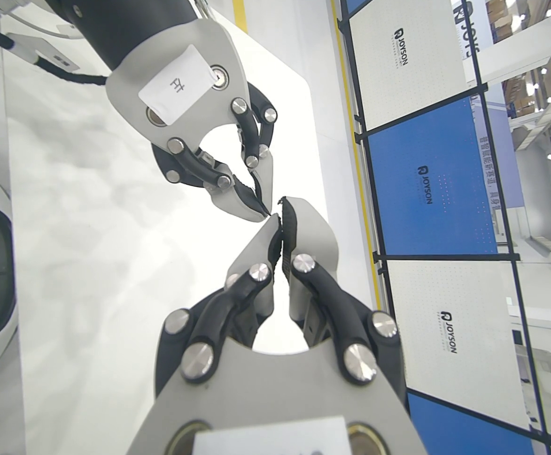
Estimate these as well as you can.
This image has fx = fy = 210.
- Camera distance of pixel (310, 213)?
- Measured from the camera, pixel (310, 213) is 10.6 cm away.
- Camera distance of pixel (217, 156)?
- Measured from the camera, pixel (217, 156) is 36.1 cm away.
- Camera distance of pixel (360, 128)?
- Measured from the camera, pixel (360, 128) is 196.2 cm away.
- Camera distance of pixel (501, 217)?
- Measured from the camera, pixel (501, 217) is 124.0 cm away.
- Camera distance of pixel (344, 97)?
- Measured from the camera, pixel (344, 97) is 185.9 cm away.
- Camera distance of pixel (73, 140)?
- Measured from the camera, pixel (73, 140) is 25.7 cm away.
